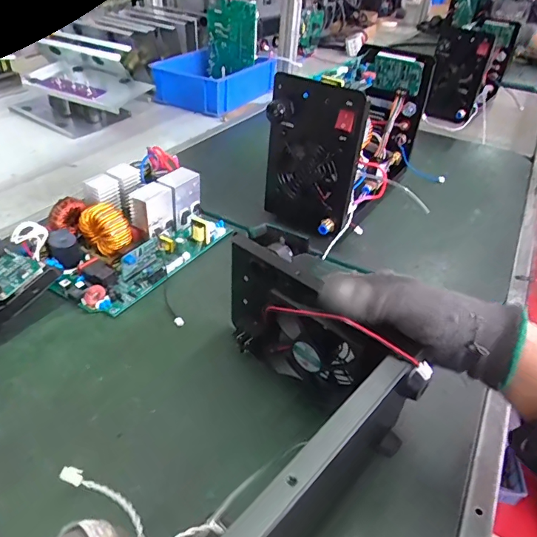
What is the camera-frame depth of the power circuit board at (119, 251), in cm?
57.0
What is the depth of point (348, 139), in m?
0.620
